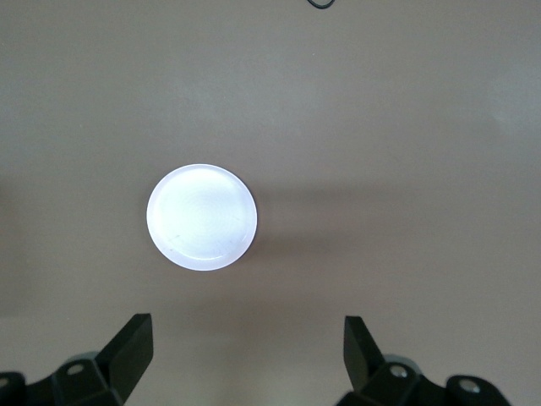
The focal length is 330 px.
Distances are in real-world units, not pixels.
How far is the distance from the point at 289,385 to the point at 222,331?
0.562 feet

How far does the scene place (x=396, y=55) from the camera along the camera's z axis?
531 millimetres

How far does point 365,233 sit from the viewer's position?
582mm

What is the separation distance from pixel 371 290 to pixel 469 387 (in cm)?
53.3

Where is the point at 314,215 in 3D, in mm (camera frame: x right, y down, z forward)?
(72, 19, 573)

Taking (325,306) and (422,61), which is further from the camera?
(325,306)

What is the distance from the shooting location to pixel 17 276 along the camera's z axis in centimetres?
57.3

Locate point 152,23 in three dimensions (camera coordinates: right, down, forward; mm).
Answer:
(-188, -284, 509)

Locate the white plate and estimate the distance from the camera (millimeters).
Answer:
(200, 216), 564 millimeters

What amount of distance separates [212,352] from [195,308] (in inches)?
3.69

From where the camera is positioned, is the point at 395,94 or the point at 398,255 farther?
the point at 398,255

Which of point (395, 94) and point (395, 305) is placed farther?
point (395, 305)

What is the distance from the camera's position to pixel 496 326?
0.620 metres

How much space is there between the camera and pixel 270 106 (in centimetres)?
53.8

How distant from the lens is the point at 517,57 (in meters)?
0.538

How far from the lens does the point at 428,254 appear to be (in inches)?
23.34

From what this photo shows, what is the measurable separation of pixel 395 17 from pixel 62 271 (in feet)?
2.327

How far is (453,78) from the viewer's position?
54.0 cm
